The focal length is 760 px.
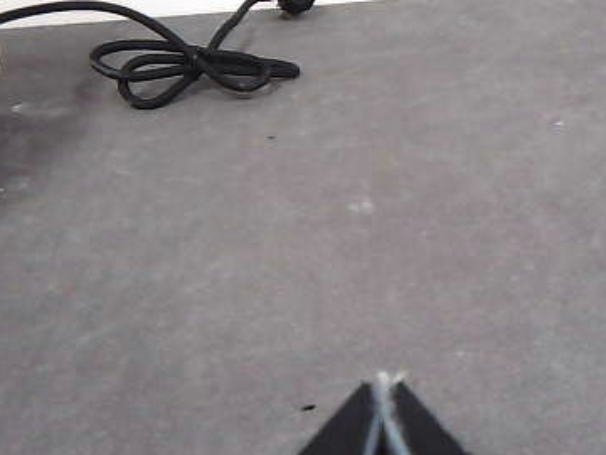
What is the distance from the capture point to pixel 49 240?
0.40 meters

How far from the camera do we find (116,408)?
29.7cm

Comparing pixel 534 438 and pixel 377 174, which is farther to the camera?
pixel 377 174

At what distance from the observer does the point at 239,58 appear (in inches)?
22.27

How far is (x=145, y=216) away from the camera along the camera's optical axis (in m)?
0.42

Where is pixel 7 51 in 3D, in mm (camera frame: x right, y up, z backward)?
(-242, 145, -668)

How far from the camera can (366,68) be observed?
59.0 cm

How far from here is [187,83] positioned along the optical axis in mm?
559

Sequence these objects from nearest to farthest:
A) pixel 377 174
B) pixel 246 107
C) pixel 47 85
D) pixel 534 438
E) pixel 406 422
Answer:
pixel 406 422
pixel 534 438
pixel 377 174
pixel 246 107
pixel 47 85

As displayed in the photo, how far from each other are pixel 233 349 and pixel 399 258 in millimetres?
96

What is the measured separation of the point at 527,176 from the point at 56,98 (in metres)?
0.34

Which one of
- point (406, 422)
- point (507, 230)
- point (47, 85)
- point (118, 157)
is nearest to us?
point (406, 422)

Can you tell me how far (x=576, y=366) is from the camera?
0.962ft

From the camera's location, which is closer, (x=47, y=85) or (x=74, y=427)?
(x=74, y=427)

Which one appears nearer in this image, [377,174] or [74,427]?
[74,427]

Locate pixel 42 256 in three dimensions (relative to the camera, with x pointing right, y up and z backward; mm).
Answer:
(-127, -15, -391)

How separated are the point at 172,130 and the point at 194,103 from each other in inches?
1.81

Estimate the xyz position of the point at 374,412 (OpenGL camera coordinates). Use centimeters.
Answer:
(1.1, -2.8, -11.2)

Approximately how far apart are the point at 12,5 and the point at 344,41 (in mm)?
301

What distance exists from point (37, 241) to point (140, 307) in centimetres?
8.7

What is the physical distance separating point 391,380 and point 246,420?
56 mm

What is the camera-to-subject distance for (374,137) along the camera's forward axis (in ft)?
1.59

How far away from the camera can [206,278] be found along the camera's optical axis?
1.198 ft
